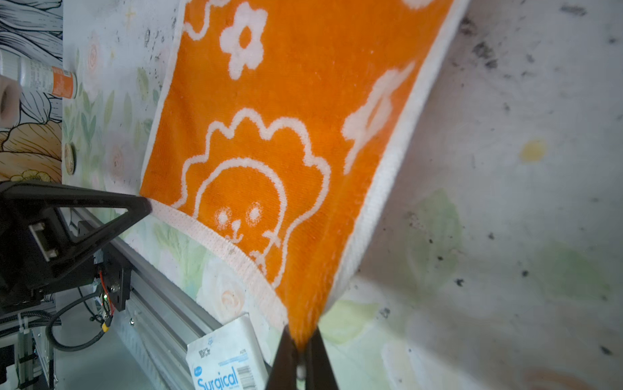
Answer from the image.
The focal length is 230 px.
Which is closer to the camera if you compare the point at <452, 105> and the point at <218, 379>?
Answer:
point at <452, 105>
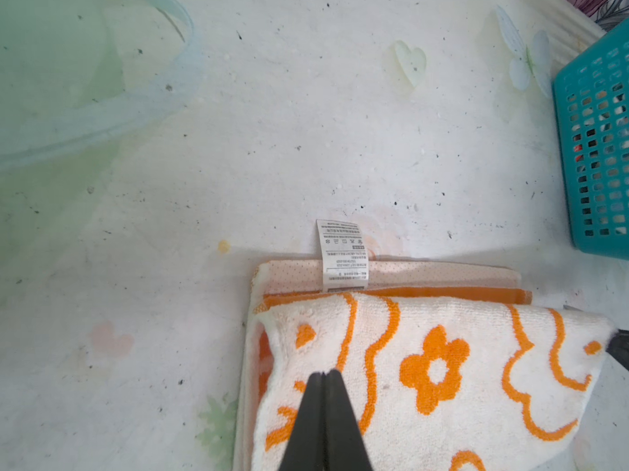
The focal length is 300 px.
Which is closer to the camera if you compare the point at <210, 61> and the point at <528, 310>?
Answer:
point at <210, 61>
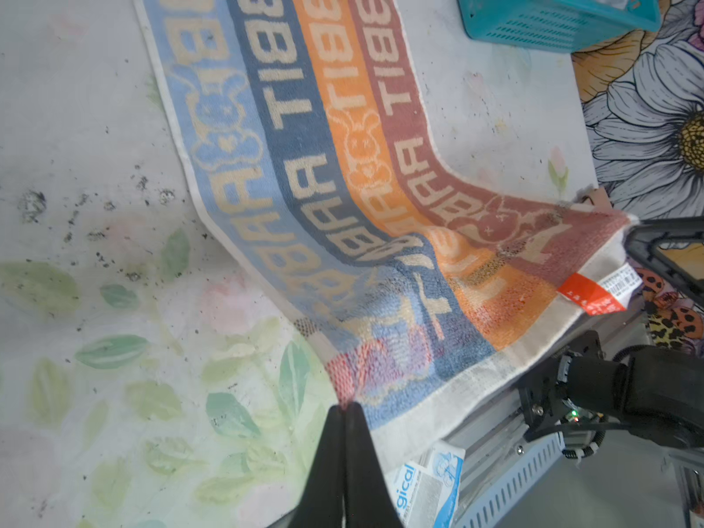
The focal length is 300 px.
Which is closer to the camera if you compare the point at <64, 52> and the point at <363, 167>?
Answer:
point at <64, 52>
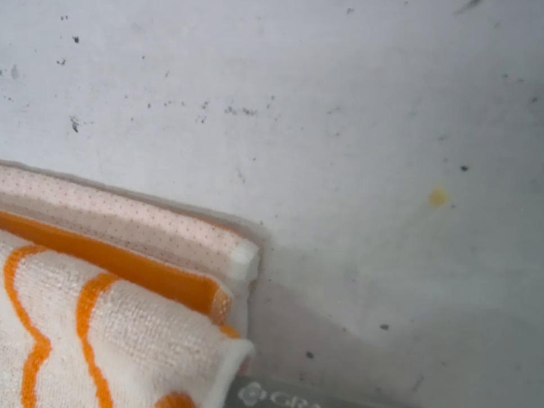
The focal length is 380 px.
Which is closer to the camera if you compare the point at <85, 164> and the point at <94, 316>?
Answer:
point at <94, 316>
